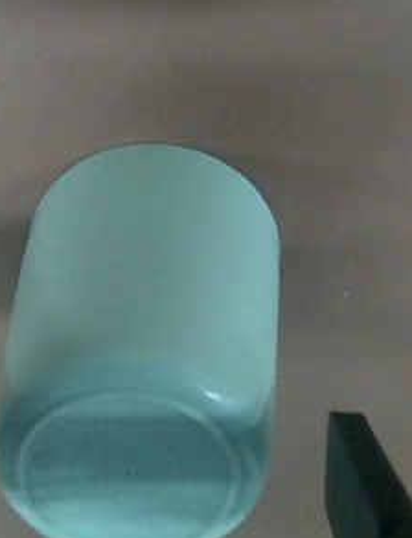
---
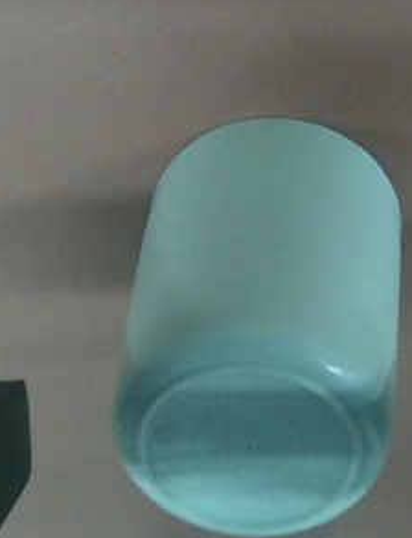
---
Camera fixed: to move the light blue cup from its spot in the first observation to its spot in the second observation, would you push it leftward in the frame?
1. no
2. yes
1
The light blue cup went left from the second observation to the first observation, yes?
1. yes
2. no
1
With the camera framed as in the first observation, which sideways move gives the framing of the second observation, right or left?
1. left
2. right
1
